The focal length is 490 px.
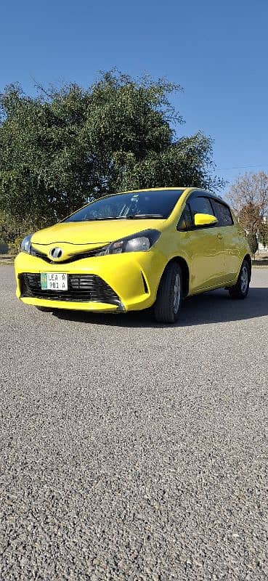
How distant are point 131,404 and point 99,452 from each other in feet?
1.96

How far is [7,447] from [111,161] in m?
17.7

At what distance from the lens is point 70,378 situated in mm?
3102

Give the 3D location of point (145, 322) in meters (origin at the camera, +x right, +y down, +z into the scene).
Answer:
(0.12, 0.33, 5.20)

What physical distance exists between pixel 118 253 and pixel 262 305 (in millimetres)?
3003

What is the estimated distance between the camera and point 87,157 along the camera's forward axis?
18766 mm

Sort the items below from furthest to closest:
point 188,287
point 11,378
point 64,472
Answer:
point 188,287 > point 11,378 > point 64,472

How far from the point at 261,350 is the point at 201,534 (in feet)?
8.61

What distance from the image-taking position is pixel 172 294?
4883 mm

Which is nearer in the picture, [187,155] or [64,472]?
[64,472]

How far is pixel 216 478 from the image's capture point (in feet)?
6.08

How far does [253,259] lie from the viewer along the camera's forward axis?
2961 cm

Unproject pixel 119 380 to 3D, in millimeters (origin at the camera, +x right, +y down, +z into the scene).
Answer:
(-91, 564, 3070)

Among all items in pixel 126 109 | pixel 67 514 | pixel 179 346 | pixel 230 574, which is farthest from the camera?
pixel 126 109

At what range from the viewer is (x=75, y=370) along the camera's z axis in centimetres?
327

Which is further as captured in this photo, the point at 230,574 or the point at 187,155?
the point at 187,155

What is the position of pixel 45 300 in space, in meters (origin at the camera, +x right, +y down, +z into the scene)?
(-0.89, 0.10, 4.95)

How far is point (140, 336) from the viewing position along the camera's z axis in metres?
4.44

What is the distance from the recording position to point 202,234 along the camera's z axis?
18.9ft

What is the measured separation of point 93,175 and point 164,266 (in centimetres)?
1528

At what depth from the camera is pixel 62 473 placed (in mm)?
1868

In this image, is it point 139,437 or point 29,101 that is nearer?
point 139,437

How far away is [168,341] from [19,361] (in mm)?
1321
